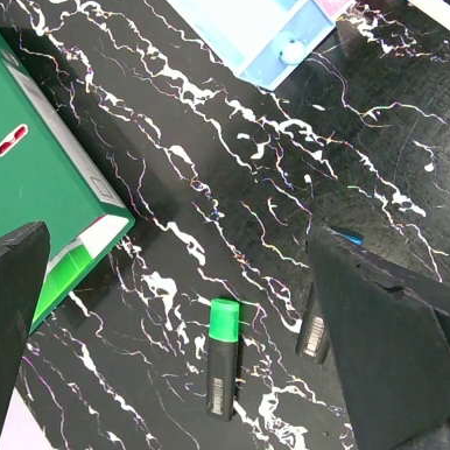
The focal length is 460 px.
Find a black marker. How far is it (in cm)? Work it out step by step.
Pixel: (224, 310)
Edges: (218, 417), (226, 300)
Size in pixels = sqrt((226 - 218)^2 + (417 - 300)^2) = 117 px
Physical size ≈ 10.5 cm
Depth = focal length * physical size / size in pixels = 460 * 10.5 / 117 = 41.3 cm
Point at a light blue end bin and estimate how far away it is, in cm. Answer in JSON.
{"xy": [253, 13], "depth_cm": 40.0}
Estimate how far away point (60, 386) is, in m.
0.50
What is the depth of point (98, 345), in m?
0.47
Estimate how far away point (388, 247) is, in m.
0.35
